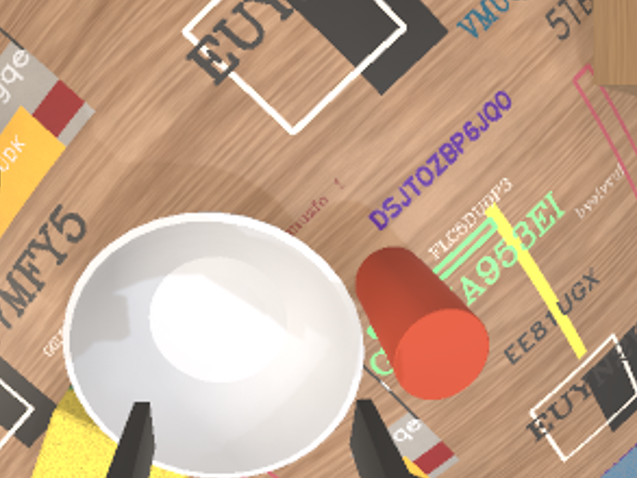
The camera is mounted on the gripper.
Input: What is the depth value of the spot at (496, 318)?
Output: 22.8 cm
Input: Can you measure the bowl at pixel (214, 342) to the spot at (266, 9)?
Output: 14.7 cm
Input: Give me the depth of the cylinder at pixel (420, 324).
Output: 14.4 cm
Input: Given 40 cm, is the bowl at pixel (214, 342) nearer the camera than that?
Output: yes
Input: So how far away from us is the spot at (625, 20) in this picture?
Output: 17.1 cm
